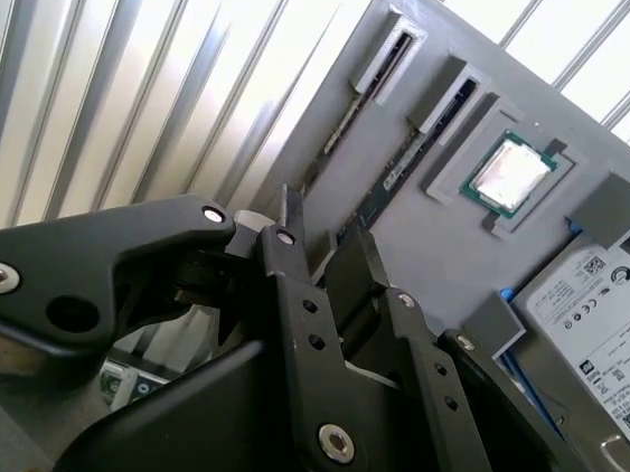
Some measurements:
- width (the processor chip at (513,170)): 3.5 cm
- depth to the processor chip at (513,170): 22.5 cm
